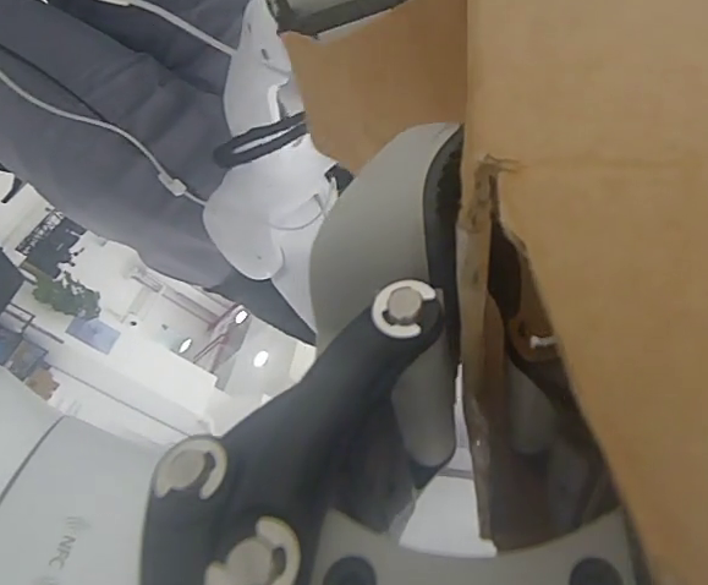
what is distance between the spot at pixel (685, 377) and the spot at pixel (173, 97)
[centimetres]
Approximately 75.4 cm.
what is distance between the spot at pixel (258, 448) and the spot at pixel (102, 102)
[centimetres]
Approximately 73.0 cm.
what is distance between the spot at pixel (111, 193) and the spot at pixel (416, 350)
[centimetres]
Approximately 72.8 cm.
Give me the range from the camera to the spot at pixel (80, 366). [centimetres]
Approximately 488.7 cm.
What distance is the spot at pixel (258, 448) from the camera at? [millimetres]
Approximately 81 mm.
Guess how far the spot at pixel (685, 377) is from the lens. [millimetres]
Approximately 64 mm.
